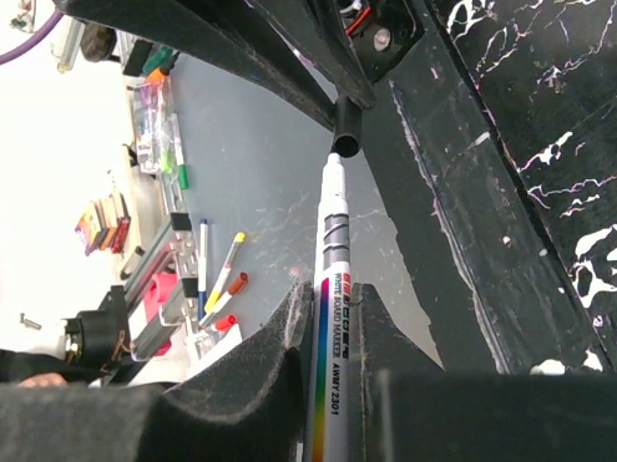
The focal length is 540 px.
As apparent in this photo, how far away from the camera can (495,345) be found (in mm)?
366

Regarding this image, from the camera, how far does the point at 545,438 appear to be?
31mm

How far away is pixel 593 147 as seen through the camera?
310 mm

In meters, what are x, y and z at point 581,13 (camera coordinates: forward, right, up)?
(0.318, 0.170, 0.136)

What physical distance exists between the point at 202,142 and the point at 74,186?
1.777 metres

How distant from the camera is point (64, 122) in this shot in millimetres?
2483

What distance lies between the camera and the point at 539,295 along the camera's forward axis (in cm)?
34.0

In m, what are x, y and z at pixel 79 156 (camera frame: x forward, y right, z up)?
(2.442, -0.984, 0.324)

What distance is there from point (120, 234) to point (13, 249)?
0.394m

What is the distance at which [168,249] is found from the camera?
2.840 ft

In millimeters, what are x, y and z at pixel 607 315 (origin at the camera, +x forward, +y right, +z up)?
(300, 175, -50)

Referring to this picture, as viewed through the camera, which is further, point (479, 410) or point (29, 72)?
point (29, 72)

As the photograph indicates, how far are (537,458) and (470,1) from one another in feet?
1.381

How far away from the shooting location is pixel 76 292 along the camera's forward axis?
218.9 centimetres

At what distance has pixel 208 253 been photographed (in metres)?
0.772

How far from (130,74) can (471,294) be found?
87.4 cm

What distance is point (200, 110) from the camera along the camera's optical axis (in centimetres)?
81.6

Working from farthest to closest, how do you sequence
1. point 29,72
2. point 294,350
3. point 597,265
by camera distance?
point 29,72, point 597,265, point 294,350

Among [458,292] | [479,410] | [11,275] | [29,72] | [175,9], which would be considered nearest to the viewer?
[479,410]

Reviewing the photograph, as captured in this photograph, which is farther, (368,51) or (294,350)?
(368,51)

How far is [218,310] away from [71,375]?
41.9cm

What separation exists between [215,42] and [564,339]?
0.881ft

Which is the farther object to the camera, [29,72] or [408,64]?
[29,72]
